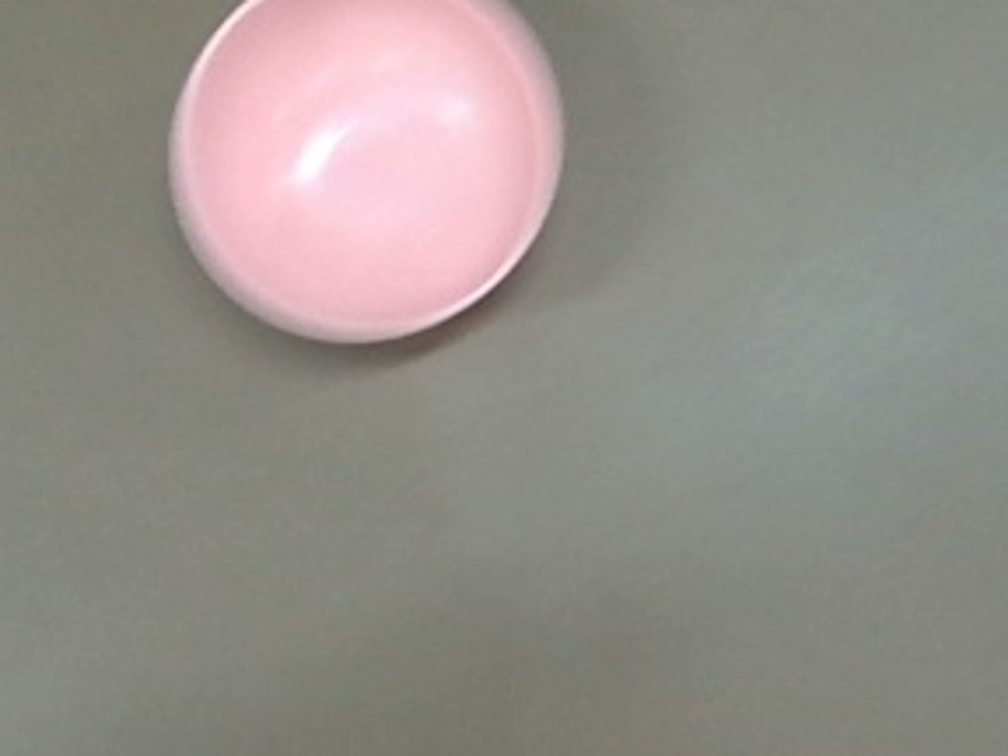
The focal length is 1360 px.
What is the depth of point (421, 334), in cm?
53.8
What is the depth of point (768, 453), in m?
0.531
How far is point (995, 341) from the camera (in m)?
0.525
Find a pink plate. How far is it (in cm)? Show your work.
Position in the image: (365, 141)
Edge pixels: (225, 288), (510, 4)
Size in the image = √((510 - 225)² + (288 - 4)²) = 402 px
Real size ≈ 14.8 cm
Distance = focal length × real size / size in the image = 1360 × 14.8 / 402 = 50.1 cm
